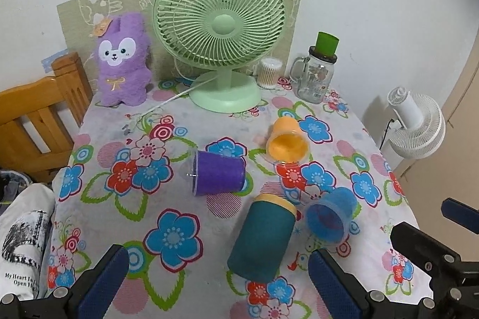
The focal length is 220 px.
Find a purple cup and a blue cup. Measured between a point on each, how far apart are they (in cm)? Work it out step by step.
Purple cup: pixel (219, 173), depth ~ 30.5 cm
Blue cup: pixel (330, 219), depth ~ 31.7 cm
Gap in the image plane ~ 19.6 cm
Depth gap = 31.7 - 30.5 = 1.2 cm
Total distance = sqrt(gap in the image plane**2 + depth gap**2) = sqrt(19.6**2 + 1.2**2) = 19.6 cm
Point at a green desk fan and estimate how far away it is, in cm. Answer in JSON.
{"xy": [220, 29], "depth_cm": 26.8}
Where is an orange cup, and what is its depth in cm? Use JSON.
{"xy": [288, 146], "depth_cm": 38.2}
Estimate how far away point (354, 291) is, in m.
0.069
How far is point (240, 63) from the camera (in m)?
0.361
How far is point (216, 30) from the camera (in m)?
0.269
